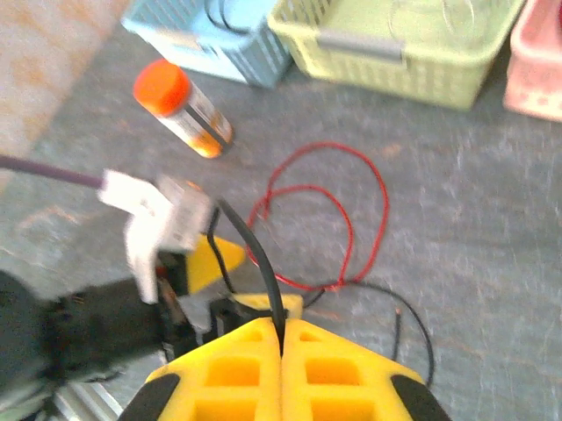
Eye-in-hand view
Question: Would rotating the camera to the right push the pink basket at (533,91) further from the centre of view?
Answer: No

Question: Imagine arms parked at each side of the frame. Which arm, right or left, would need to stretch less to reach the pink basket at (533,91)?
Answer: Right

